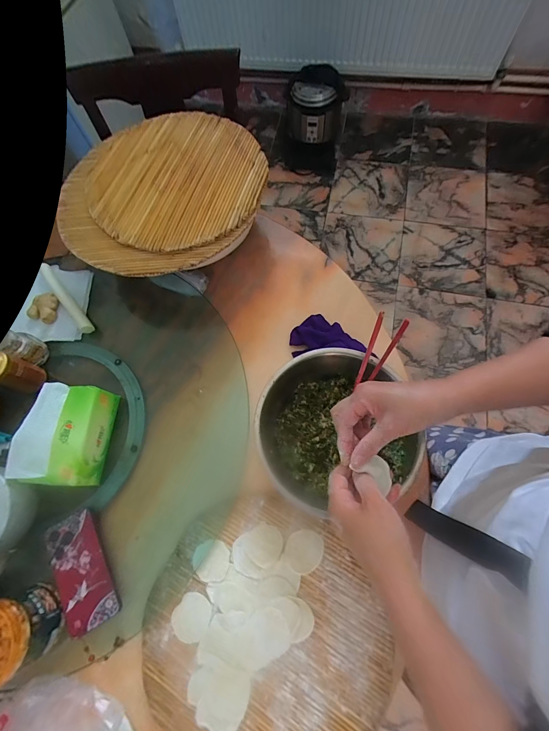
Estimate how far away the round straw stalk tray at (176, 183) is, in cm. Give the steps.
Opposite edges: (86, 183), (265, 183)
Actual span ≈ 34.6 cm
Span in the image = 265 - 86 = 179 px
Focal length ≈ 310 px
Depth = focal length × actual span / span in the image = 310 × 34.6 / 179 = 59.9 cm
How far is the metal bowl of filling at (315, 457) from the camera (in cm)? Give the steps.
Opposite edges: (324, 347), (323, 519)
Actual span ≈ 28.0 cm
Span in the image = √((324 - 323)² + (519 - 347)²) = 172 px
Depth = focal length × actual span / span in the image = 310 × 28.0 / 172 = 50.5 cm
